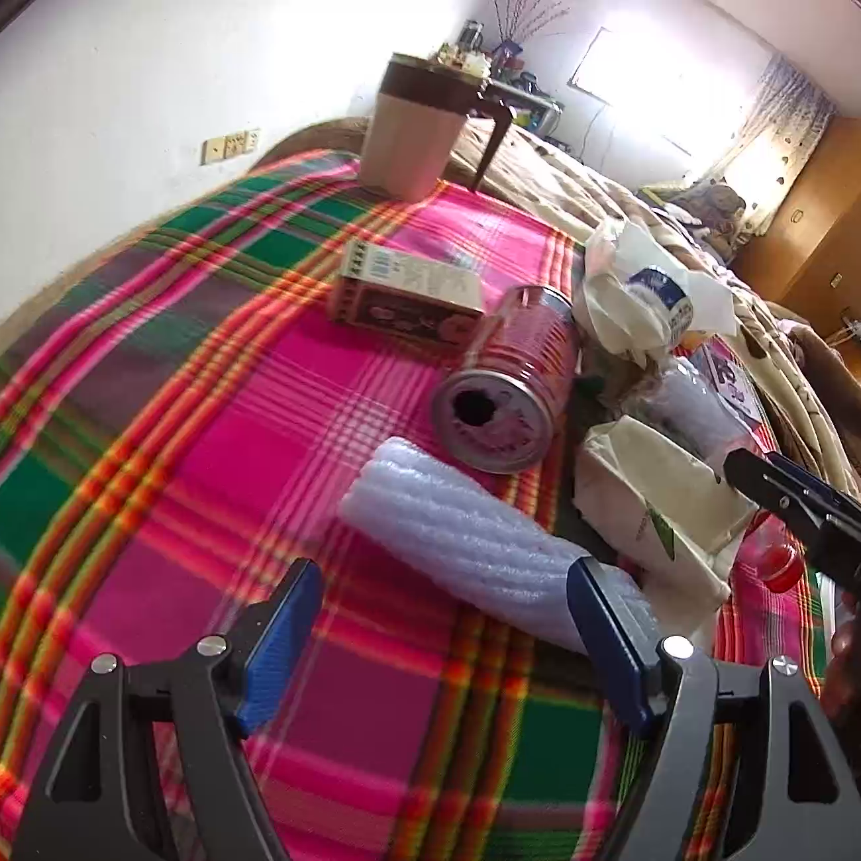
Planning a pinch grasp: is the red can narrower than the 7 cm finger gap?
yes
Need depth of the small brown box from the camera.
17.0 cm
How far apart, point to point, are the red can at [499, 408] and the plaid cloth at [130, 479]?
13.5 cm
